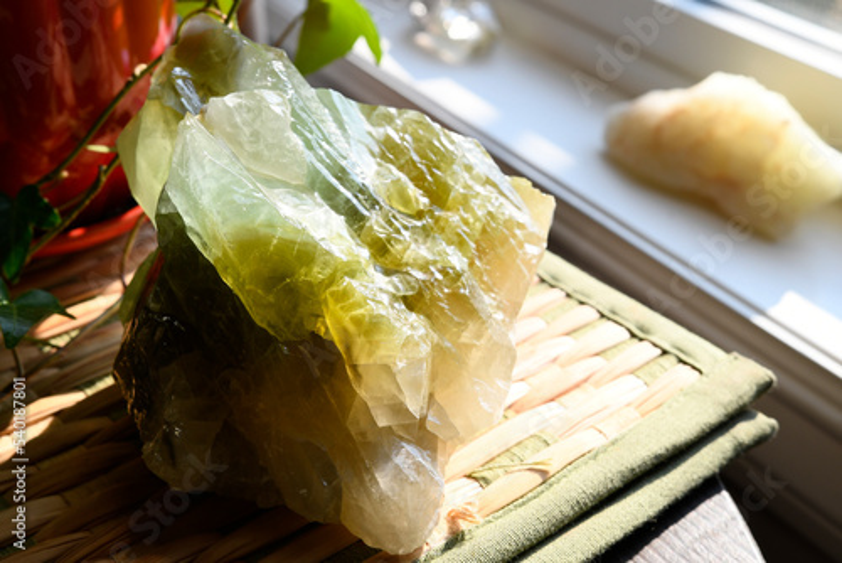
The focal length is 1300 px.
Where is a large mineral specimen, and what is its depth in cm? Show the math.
Pixel: (317, 290)
Endpoints: (201, 17), (408, 548)
Apparent size = sqrt((408 - 201)^2 + (548 - 17)^2) = 570 px
Real size ≈ 18.0 cm
Distance from the camera = focal length * real size / apparent size = 1300 * 18.0 / 570 = 41.1 cm
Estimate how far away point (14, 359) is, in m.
0.479
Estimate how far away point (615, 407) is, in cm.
48.0
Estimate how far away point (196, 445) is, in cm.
40.9
